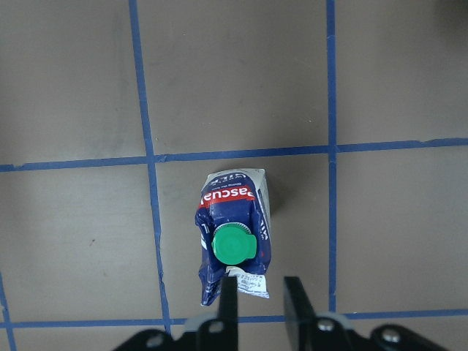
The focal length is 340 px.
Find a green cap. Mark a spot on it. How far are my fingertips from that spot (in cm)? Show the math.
Where the fingertips would meet: pixel (261, 300), depth ~ 16.0 cm
Green cap: pixel (235, 245), depth ~ 26.5 cm
Ahead = object depth - fingertip depth = 26.5 - 16.0 = 10.5 cm
Right of the fingertips ~ -1.3 cm
Down from the fingertips ~ -0.4 cm
Distance = sqrt(ahead**2 + right**2 + down**2) = sqrt(10.5**2 + (-1.3)**2 + (-0.4)**2) = 10.6 cm
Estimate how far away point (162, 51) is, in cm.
42.0
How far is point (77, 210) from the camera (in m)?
0.467
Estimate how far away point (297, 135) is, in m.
0.433
